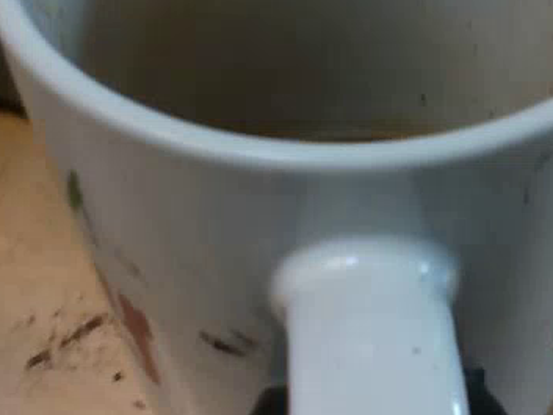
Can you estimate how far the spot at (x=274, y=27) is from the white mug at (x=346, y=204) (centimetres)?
8.5 cm
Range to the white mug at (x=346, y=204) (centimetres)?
9.3 cm
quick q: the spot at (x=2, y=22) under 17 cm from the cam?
yes
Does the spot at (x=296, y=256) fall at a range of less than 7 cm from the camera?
no
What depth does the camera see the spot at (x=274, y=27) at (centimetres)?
17.1 cm
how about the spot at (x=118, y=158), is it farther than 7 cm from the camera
yes
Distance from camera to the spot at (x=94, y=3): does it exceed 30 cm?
no
